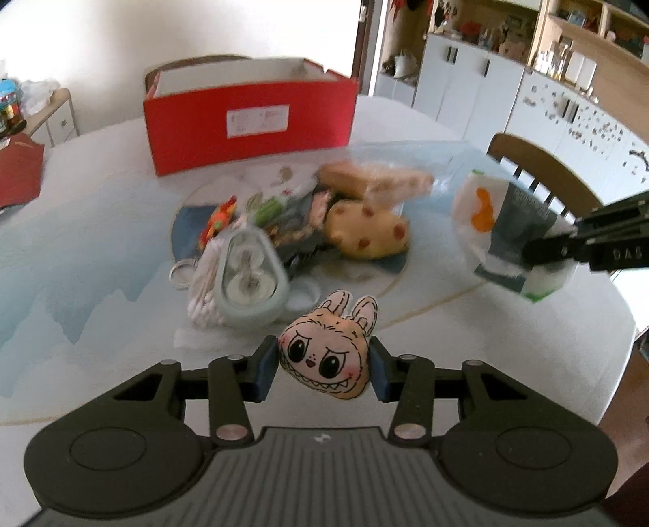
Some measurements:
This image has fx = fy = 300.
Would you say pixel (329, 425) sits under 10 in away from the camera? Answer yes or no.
yes
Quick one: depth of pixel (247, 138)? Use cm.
36
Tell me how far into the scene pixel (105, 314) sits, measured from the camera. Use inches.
8
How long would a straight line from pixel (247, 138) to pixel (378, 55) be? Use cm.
301
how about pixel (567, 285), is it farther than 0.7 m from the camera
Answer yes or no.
no
